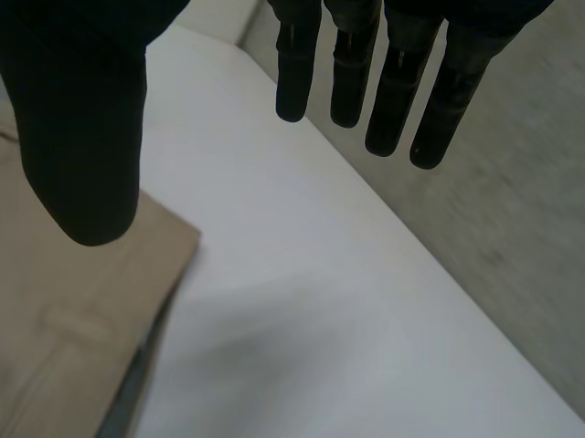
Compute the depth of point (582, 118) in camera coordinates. Approx. 481 mm.
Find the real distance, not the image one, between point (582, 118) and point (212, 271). Approx. 524 mm.
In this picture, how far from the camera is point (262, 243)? Approx. 392 mm.
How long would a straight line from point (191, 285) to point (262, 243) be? Approx. 110 mm.
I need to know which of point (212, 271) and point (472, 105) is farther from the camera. Point (472, 105).
